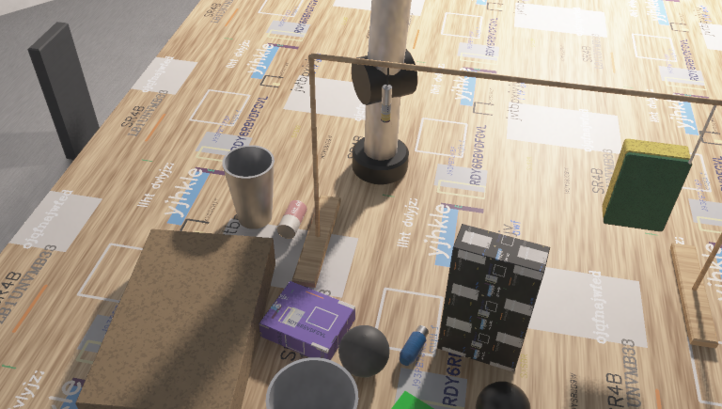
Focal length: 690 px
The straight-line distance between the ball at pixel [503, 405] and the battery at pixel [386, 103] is 33.5 cm.
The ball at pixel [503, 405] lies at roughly 69.0 cm from the camera.
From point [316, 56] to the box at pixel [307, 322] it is 29.9 cm.
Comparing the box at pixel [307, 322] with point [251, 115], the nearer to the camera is the box at pixel [307, 322].
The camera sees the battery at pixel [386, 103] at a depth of 74.4 cm.
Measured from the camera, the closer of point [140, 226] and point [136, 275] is point [136, 275].
